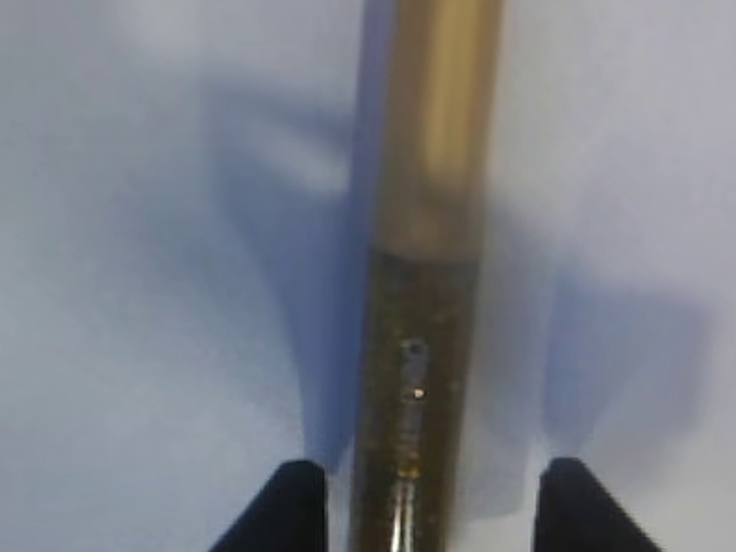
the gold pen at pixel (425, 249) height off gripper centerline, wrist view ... 3.9 cm up
